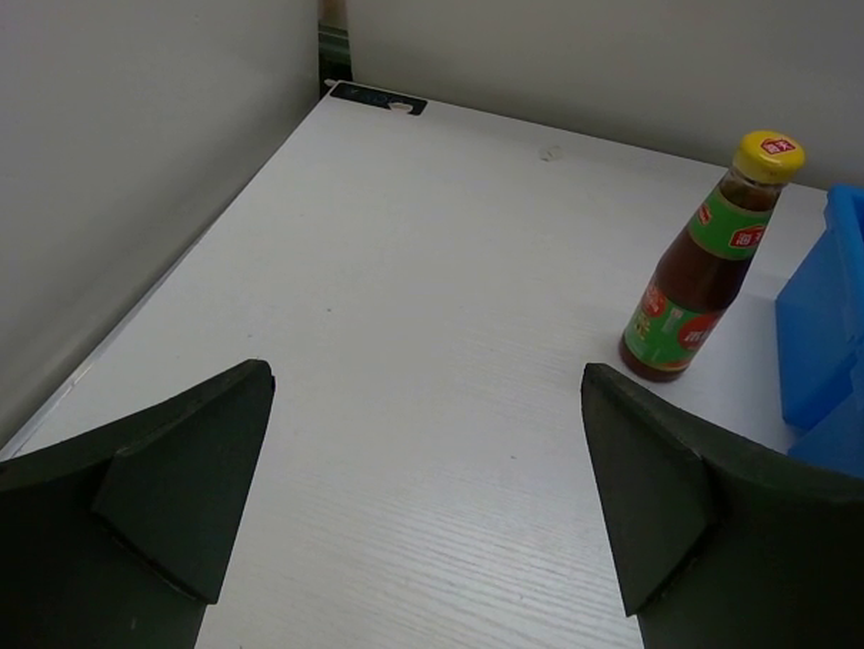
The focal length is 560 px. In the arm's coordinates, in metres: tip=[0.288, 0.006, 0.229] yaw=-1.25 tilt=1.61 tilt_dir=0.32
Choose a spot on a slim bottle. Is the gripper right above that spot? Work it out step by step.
Slim bottle: pixel (700, 273)
Going straight down, the gripper lands at: (396, 599)
Gap right in the image ≈ 0.171 m
Gap up in the image ≈ 0.156 m
Image right, in the arm's axes = (cos(yaw), sin(yaw)) = (cos(-1.25), sin(-1.25)) = (0.315, -0.949)
Image up, in the arm's axes = (-sin(yaw), cos(yaw)) = (0.949, 0.315)
Move = gap right × image right + gap up × image up = 0.171 × (0.315, -0.949) + 0.156 × (0.949, 0.315) = (0.202, -0.113) m
Target = tip + move = (0.288, 0.006) + (0.202, -0.113) = (0.490, -0.107) m
Distance to move = √(0.202² + (-0.113)²) = 0.231 m
Lined up (within 0.02 m)? 0.231 ≥ 0.02, so no
